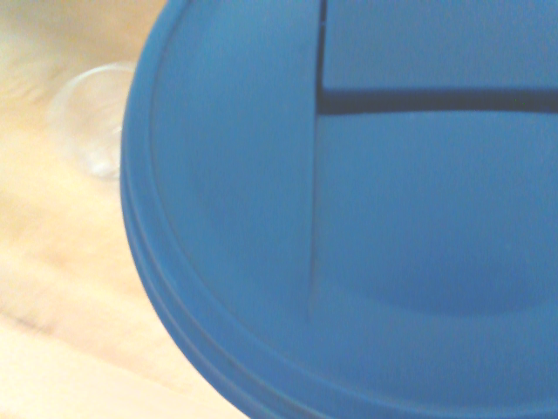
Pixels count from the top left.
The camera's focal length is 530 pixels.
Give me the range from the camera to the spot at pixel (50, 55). ~49.0 centimetres.
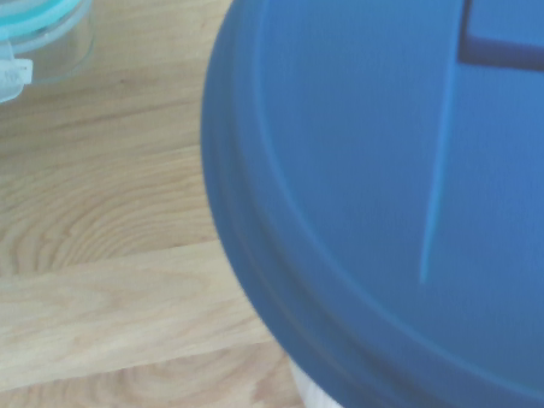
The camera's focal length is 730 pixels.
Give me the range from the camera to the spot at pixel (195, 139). ~35.2 centimetres.
